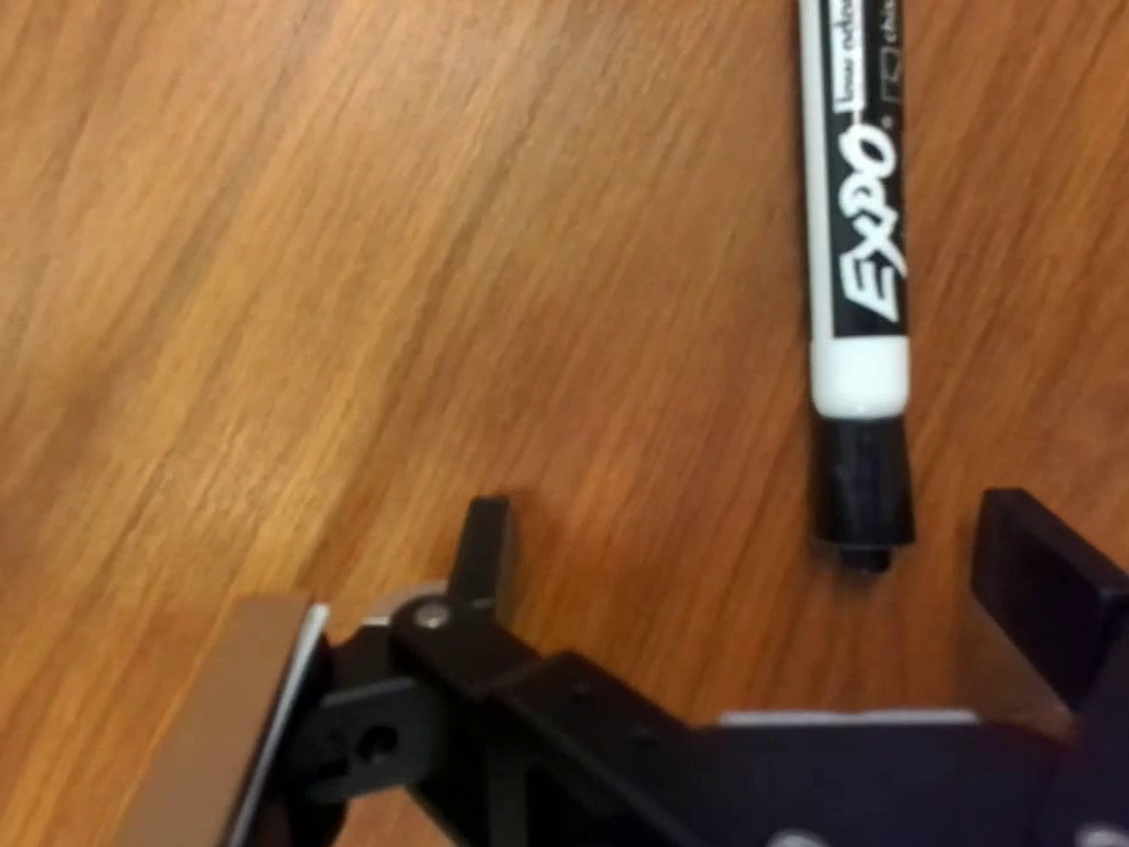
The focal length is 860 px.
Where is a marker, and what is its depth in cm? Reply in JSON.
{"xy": [873, 374], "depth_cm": 15.1}
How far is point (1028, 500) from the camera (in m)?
0.15
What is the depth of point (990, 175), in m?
0.16
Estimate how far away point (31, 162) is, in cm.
15.4
